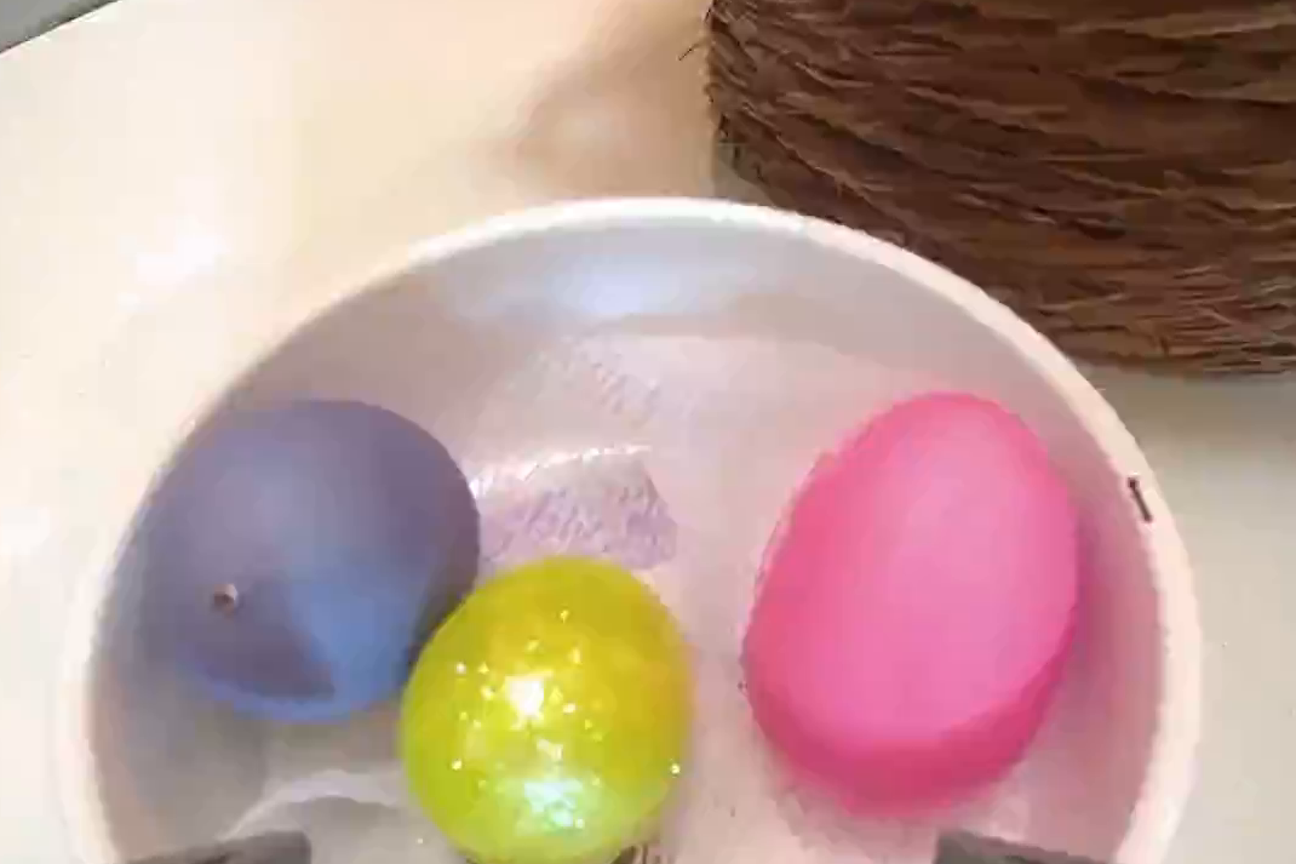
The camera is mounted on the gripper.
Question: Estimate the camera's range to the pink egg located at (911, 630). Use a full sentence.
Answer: The pink egg located at (911, 630) is at a depth of 0.138 meters.

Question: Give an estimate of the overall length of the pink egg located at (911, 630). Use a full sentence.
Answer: Taking its longest dimension, the pink egg located at (911, 630) measures about 0.053 meters.

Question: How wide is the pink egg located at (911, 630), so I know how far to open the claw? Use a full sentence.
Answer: The real width of the pink egg located at (911, 630) is roughly 0.037 meters.

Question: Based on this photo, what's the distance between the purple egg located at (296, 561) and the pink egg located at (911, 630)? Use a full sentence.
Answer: Going straight from the purple egg located at (296, 561) to the pink egg located at (911, 630) covers 0.073 meters.

